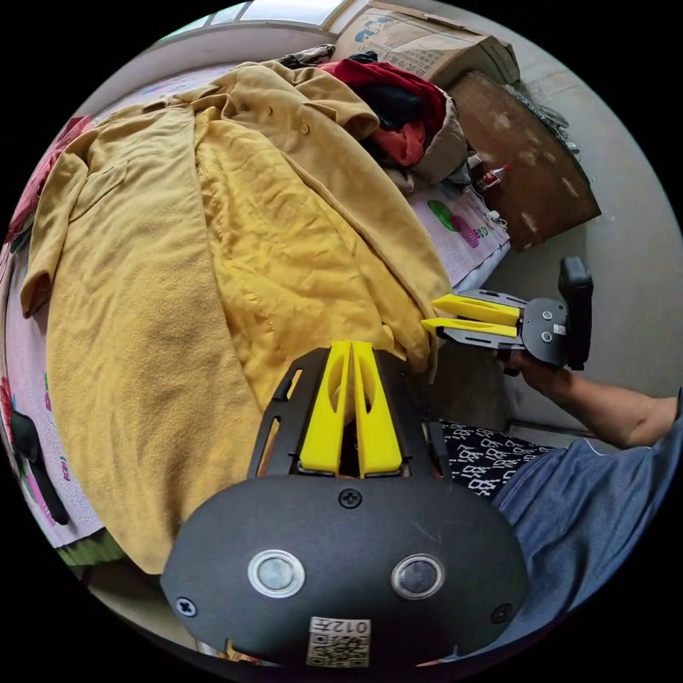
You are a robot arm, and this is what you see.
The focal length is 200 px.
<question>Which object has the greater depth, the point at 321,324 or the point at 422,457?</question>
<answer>the point at 321,324</answer>
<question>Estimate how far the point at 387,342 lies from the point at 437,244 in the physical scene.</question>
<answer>12.5 inches</answer>
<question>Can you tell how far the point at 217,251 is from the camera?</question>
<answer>7.3 inches</answer>
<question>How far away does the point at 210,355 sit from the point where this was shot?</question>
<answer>6.4 inches</answer>
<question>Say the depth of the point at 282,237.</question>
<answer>8.3 inches</answer>
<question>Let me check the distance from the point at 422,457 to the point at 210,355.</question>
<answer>7.3 inches</answer>
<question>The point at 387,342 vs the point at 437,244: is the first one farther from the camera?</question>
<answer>no</answer>
